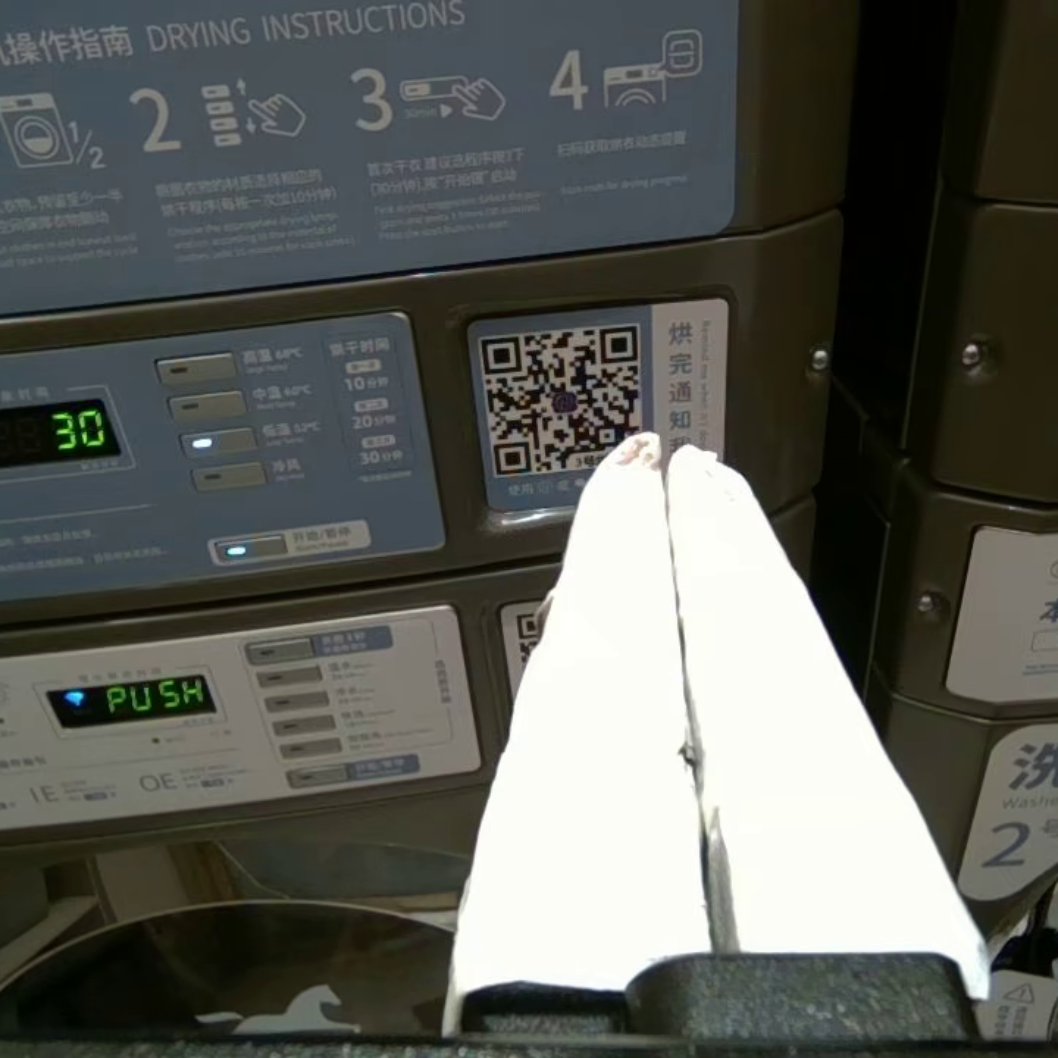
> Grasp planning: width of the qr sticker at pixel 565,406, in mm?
62 mm
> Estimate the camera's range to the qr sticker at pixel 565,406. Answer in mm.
385 mm
